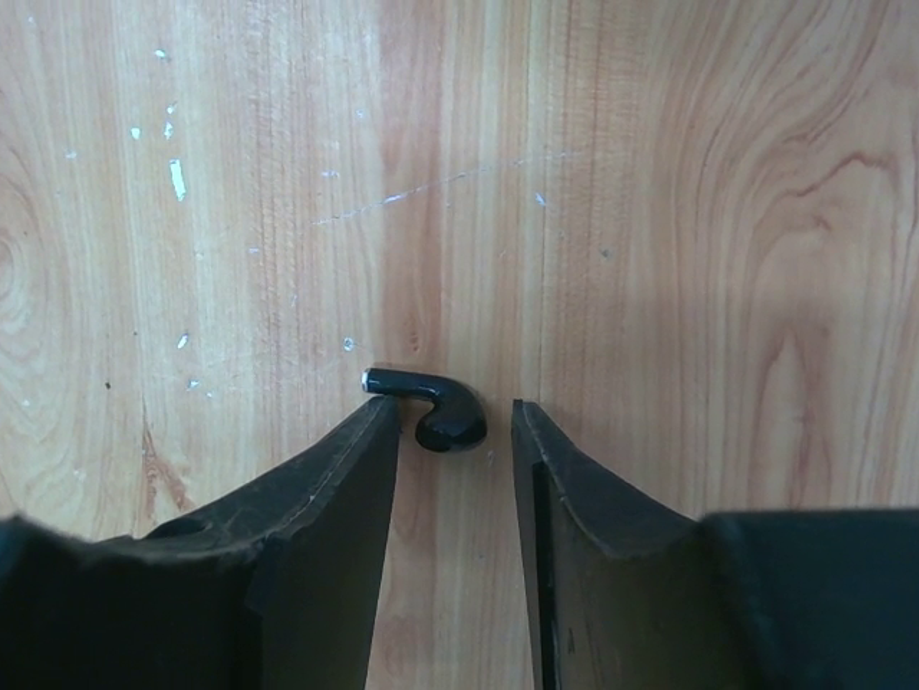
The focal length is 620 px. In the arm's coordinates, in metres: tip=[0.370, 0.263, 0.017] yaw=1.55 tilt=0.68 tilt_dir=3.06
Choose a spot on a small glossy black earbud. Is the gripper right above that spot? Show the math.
Small glossy black earbud: pixel (450, 430)
Where the gripper would land: (456, 416)
Error right in the image ≈ -0.002 m
Error up in the image ≈ -0.003 m
Image right, in the arm's axes = (cos(yaw), sin(yaw)) = (cos(1.55), sin(1.55)) = (0.021, 1.000)
Image up, in the arm's axes = (-sin(yaw), cos(yaw)) = (-1.000, 0.021)
Move = error right × image right + error up × image up = -0.002 × (0.021, 1.000) + (-0.003) × (-1.000, 0.021) = (0.003, -0.002) m
New position = tip + move = (0.370, 0.263) + (0.003, -0.002) = (0.373, 0.261) m
Distance to move = √(0.003² + (-0.002)²) = 0.004 m
Lined up (within 0.02 m)? 0.004 < 0.02, so yes
